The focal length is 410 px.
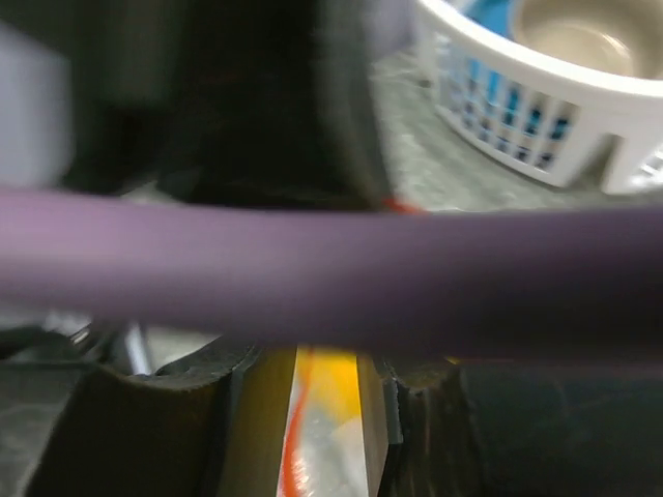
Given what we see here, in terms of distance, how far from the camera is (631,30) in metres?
0.38

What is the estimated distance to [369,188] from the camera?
126 mm

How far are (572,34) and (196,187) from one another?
42.6cm

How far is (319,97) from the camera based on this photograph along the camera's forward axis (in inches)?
3.78

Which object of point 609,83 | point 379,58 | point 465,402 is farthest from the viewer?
point 379,58

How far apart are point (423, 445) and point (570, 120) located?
357 mm

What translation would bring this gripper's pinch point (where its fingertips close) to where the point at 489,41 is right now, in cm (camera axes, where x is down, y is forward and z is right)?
(-17.4, 15.7, 11.9)

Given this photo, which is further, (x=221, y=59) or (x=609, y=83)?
(x=609, y=83)

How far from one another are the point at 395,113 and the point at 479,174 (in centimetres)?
13.3

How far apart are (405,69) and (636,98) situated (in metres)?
0.32

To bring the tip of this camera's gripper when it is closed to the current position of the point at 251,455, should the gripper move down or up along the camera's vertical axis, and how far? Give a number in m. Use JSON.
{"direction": "down", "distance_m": 0.022}

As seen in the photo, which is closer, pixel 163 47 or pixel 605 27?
pixel 163 47

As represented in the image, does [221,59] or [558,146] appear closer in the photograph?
[221,59]

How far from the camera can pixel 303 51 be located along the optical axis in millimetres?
87

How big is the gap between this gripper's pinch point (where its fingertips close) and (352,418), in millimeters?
239

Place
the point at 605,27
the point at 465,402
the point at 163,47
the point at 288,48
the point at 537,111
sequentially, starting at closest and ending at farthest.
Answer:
1. the point at 465,402
2. the point at 163,47
3. the point at 288,48
4. the point at 537,111
5. the point at 605,27

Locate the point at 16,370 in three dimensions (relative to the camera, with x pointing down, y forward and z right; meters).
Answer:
(0.010, 0.034, -0.027)

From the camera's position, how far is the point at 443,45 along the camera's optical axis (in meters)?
0.38

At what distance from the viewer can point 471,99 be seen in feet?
1.28

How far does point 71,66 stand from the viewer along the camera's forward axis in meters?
0.07

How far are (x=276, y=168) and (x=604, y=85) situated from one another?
263 mm

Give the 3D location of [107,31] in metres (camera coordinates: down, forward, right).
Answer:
(-0.035, 0.065, -0.037)

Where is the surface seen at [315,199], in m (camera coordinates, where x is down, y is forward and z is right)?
(-0.015, 0.130, -0.008)

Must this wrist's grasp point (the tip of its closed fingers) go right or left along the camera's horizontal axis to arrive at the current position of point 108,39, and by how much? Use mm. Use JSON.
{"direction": "left", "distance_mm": 33}

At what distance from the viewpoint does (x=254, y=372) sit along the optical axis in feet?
0.26

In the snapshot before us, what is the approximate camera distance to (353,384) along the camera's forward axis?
1.182ft

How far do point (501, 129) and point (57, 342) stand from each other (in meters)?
0.42
